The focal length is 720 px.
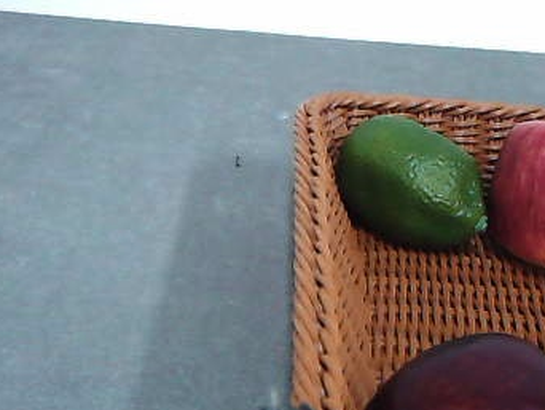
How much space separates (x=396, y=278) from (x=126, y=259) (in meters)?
0.136

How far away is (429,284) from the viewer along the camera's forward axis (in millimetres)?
346

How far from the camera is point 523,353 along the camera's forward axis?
8.42 inches

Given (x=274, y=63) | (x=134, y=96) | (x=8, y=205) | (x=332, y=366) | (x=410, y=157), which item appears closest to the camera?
(x=332, y=366)

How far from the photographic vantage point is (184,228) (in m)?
0.398

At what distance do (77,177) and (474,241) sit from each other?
9.23 inches

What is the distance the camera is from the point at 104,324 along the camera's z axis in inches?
12.72

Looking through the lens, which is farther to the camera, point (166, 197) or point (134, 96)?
point (134, 96)

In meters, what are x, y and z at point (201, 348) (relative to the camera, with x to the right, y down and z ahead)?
(-0.031, 0.063, 0.312)

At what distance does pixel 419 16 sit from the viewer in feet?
2.355

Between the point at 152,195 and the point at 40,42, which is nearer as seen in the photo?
the point at 152,195

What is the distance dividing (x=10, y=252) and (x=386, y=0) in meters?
0.474

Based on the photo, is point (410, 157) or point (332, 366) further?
point (410, 157)

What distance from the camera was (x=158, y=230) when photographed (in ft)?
1.295

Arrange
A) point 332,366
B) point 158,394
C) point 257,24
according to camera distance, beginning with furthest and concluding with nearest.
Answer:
point 257,24
point 158,394
point 332,366

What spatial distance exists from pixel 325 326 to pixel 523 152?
0.533 ft

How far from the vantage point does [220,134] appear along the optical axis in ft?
1.672

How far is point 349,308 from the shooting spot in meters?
0.284

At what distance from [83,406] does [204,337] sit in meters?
0.062

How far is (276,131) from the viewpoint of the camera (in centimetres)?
52.1

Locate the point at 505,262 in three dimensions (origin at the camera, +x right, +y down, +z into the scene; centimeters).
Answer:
(11.9, 2.9, 36.7)

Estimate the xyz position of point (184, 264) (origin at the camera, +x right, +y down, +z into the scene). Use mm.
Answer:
(-45, 30, 368)

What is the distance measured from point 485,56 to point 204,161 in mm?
366
